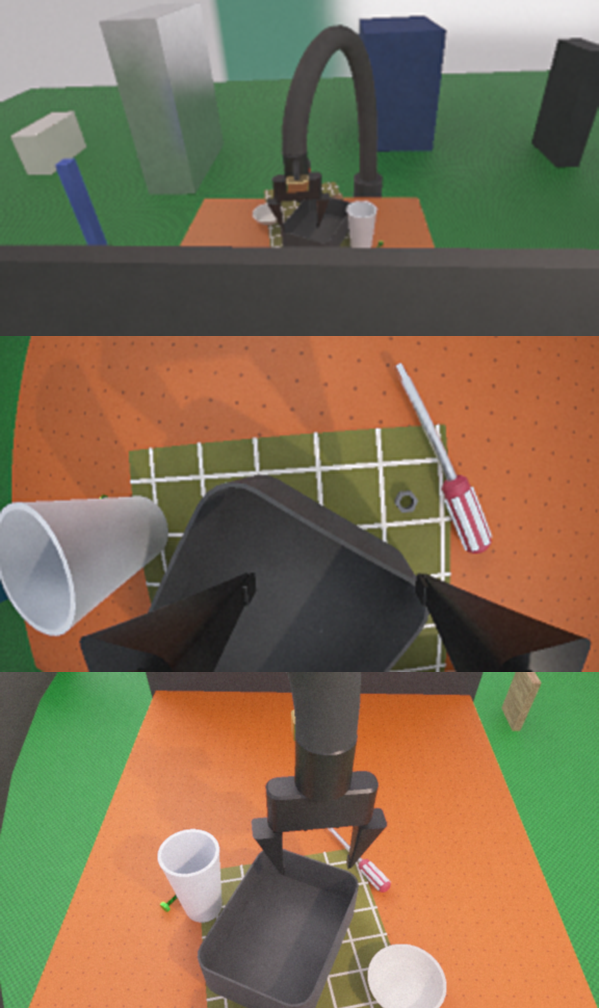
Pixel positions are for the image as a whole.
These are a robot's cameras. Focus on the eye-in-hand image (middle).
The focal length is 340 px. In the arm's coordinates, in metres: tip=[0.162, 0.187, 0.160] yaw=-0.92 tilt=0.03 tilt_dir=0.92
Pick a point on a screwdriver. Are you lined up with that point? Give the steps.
Screwdriver: pixel (453, 486)
Going straight down, the gripper lands at: (336, 547)
Offset right in the image ~ 0.072 m
Offset up in the image ~ 0.041 m
Image right, in the arm's axes = (cos(yaw), sin(yaw)) = (cos(-0.92), sin(-0.92)) = (0.606, -0.796)
Image up, in the arm's axes = (-sin(yaw), cos(yaw)) = (0.796, 0.606)
Move = offset right * image right + offset up * image up = 0.072 * (0.606, -0.796) + 0.041 * (0.796, 0.606) = (0.076, -0.032) m
New position = tip + move = (0.162, 0.187) + (0.076, -0.032) = (0.238, 0.155) m
Length of the move = sqrt(0.076**2 + (-0.032)**2) = 0.082 m
Lined up (within 0.02 m)? 0.082 >= 0.02, so no
